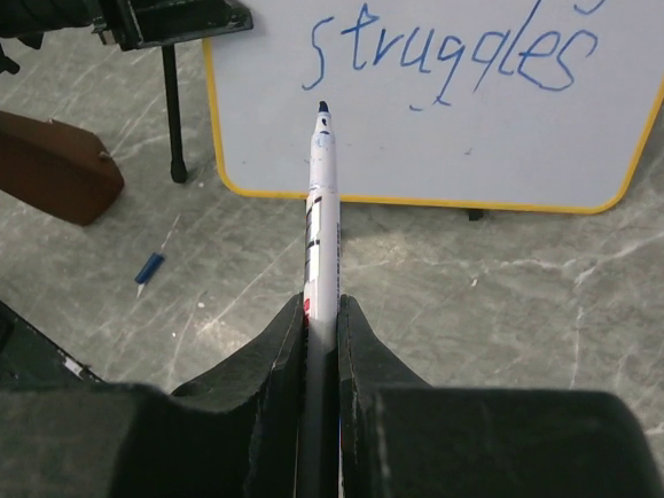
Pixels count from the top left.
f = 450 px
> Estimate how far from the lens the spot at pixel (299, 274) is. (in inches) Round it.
18in
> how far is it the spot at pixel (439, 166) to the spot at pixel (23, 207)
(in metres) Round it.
0.58m
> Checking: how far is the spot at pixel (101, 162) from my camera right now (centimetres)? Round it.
56cm
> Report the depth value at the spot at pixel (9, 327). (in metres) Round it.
0.58m
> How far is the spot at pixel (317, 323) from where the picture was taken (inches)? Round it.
5in
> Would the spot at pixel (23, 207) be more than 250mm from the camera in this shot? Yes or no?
Yes
